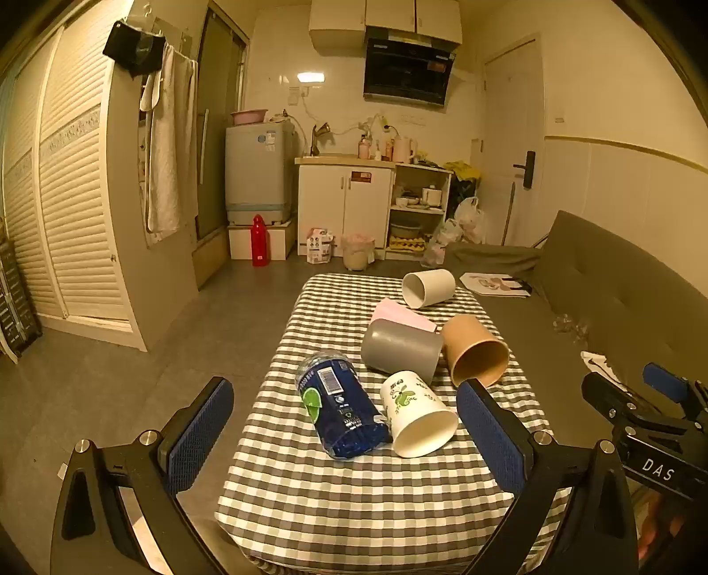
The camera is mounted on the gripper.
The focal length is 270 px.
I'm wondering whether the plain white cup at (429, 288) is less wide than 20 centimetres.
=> Yes.
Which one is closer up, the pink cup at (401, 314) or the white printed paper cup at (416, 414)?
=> The white printed paper cup.
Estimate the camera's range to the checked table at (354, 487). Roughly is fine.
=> 22 centimetres.
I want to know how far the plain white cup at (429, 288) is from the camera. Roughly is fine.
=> 51 centimetres.
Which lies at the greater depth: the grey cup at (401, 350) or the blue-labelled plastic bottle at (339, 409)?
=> The grey cup.
